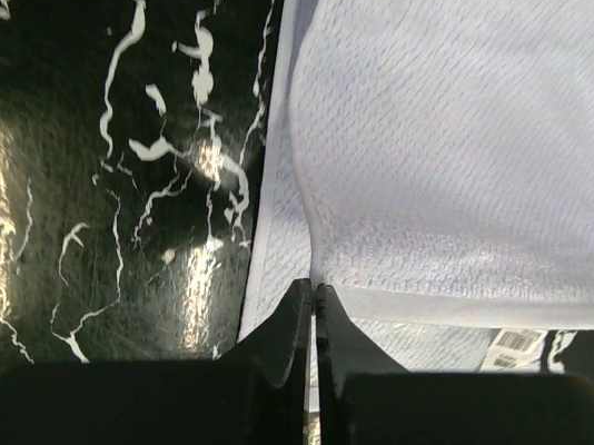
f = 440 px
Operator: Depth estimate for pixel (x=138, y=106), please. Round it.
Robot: 18 centimetres
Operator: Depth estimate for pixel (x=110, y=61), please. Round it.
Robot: 17 centimetres
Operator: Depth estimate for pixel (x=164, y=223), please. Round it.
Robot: 20 centimetres
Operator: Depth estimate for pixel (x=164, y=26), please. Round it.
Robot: 18 centimetres
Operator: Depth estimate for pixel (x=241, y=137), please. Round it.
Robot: 20 centimetres
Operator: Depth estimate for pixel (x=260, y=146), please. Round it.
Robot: 20 centimetres
